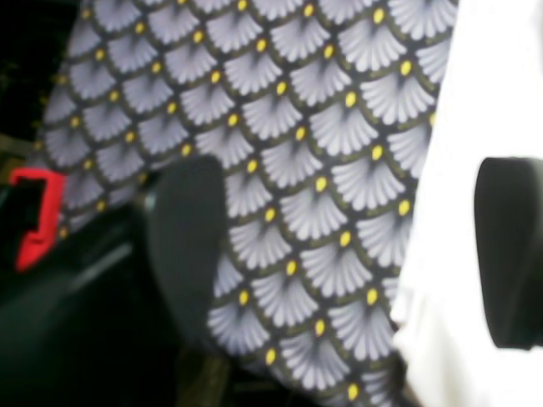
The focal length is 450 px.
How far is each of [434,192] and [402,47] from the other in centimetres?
6.7

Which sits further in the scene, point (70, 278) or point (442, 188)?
point (442, 188)

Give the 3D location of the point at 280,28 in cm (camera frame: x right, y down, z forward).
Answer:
(0.6, -8.5, 22.5)

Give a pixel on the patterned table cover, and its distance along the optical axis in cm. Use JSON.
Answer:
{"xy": [279, 75], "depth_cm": 22.1}

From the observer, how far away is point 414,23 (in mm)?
194

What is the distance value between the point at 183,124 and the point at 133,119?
3.1 centimetres

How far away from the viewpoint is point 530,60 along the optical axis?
0.169 metres

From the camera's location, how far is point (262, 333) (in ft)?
0.660

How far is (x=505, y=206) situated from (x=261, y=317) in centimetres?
14.2

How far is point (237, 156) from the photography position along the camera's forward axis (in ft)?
0.734

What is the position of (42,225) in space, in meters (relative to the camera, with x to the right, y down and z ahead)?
(-0.117, 0.012, 0.261)

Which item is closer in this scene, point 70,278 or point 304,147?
point 70,278

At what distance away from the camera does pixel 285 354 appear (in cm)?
19.4

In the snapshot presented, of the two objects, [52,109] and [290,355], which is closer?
[290,355]

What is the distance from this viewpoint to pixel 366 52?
0.663ft

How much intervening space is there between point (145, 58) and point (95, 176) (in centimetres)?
6.8

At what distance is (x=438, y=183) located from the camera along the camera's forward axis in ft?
0.584

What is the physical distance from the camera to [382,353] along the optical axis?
0.176 meters
